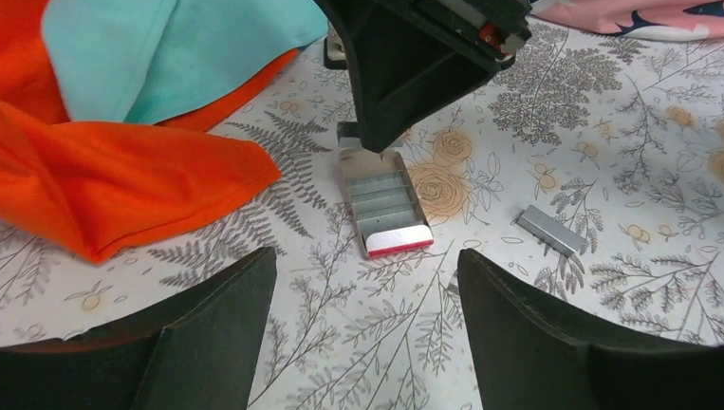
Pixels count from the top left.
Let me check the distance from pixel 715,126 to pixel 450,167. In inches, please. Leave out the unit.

8.6

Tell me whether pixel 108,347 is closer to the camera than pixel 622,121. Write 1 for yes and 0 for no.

1

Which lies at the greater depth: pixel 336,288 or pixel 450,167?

pixel 450,167

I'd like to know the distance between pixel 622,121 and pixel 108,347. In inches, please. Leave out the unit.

13.7

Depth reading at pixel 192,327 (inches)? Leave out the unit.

3.2

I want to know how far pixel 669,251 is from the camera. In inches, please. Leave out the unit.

9.5

